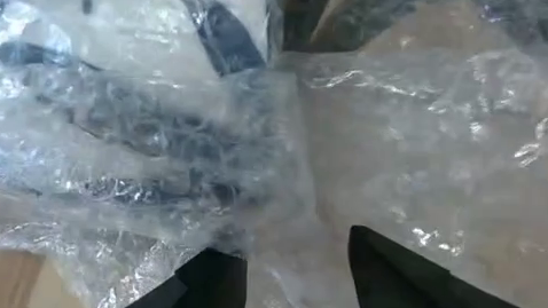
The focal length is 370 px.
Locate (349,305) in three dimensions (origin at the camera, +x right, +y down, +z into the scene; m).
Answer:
(0.026, 0.053, 0.127)

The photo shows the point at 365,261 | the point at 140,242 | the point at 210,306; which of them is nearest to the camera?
the point at 210,306

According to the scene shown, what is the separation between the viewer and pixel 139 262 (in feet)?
0.406

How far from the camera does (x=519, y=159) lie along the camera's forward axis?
147 mm

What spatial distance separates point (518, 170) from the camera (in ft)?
0.479

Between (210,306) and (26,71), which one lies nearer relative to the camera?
(210,306)

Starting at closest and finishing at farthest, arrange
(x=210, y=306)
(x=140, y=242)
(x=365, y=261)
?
(x=210, y=306) → (x=365, y=261) → (x=140, y=242)

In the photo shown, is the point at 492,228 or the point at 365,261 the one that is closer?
the point at 365,261

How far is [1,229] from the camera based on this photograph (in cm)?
13.1

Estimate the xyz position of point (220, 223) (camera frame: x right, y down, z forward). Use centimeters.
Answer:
(-1.8, 2.4, 12.6)

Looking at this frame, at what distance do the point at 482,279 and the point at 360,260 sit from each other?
0.239ft

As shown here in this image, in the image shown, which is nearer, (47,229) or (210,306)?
(210,306)

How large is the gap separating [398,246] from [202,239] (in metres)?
0.064

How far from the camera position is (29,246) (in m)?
0.130

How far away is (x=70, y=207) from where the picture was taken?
128 millimetres

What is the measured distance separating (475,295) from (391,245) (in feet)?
0.088

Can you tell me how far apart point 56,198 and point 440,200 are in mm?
143

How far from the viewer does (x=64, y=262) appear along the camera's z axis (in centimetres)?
12.8

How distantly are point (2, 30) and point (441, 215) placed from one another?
186mm

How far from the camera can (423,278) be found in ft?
0.233

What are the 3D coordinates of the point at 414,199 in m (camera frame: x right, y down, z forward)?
(0.054, 0.018, 0.144)

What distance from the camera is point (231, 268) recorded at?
0.250 feet
